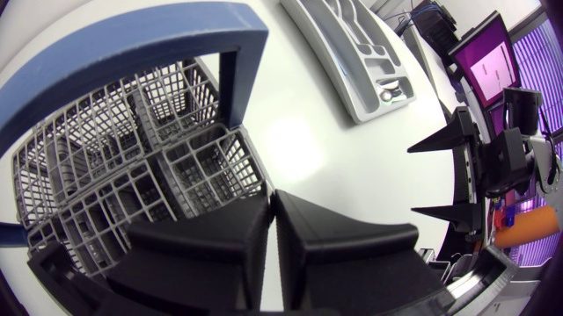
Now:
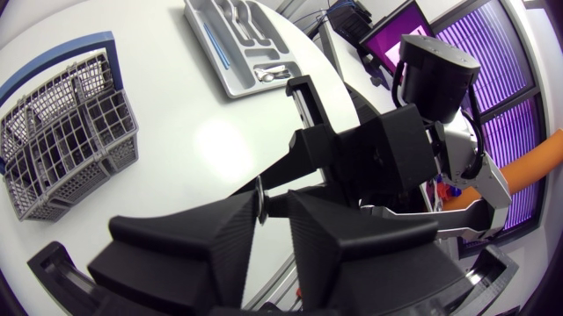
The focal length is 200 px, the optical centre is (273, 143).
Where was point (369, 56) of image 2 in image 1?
[453, 67]
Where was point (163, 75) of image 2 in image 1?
[268, 83]
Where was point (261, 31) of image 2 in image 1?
[368, 34]
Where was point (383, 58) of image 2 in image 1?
[468, 73]
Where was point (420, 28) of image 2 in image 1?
[502, 44]
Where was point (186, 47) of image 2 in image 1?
[293, 46]
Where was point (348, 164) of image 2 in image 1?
moved
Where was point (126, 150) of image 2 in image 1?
hidden
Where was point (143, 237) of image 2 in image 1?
on the gripper
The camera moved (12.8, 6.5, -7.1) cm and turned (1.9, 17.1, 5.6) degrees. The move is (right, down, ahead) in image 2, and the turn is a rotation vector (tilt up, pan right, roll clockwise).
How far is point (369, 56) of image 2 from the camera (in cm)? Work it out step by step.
Same point in image 1: (453, 67)
Lens distortion: too large to triangulate
Depth: about 124.8 cm
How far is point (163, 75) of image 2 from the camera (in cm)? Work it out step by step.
Same point in image 1: (268, 83)
Lens distortion: too large to triangulate
Depth: about 35.7 cm
